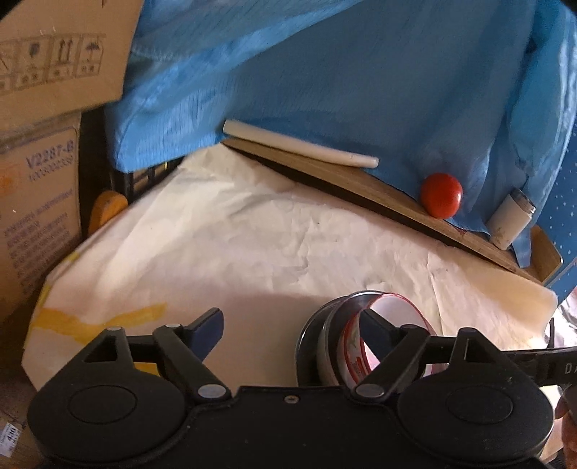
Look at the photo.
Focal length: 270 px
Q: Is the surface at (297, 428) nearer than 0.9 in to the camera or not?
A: No
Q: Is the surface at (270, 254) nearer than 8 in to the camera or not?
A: No
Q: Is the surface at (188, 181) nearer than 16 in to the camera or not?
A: Yes
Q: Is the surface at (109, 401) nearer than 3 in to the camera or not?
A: Yes
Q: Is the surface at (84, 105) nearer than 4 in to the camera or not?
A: No
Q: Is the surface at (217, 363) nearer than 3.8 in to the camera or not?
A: No
